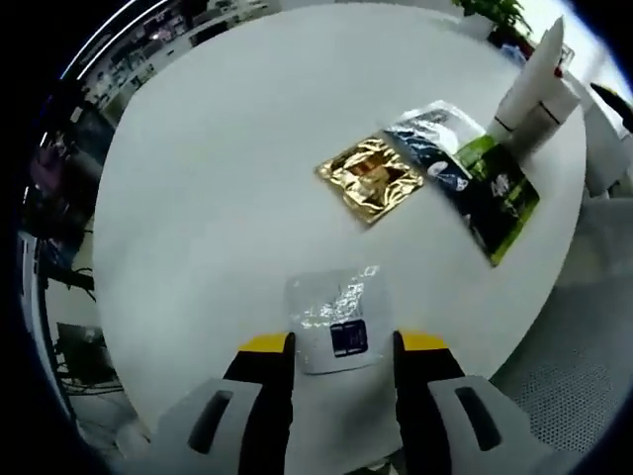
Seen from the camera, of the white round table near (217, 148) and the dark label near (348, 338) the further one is the white round table.
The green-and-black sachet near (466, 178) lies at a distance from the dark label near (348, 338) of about one hundred fifty-seven millimetres.
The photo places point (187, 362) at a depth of one hundred sixteen millimetres.
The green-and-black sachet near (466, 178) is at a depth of one hundred forty-nine millimetres.
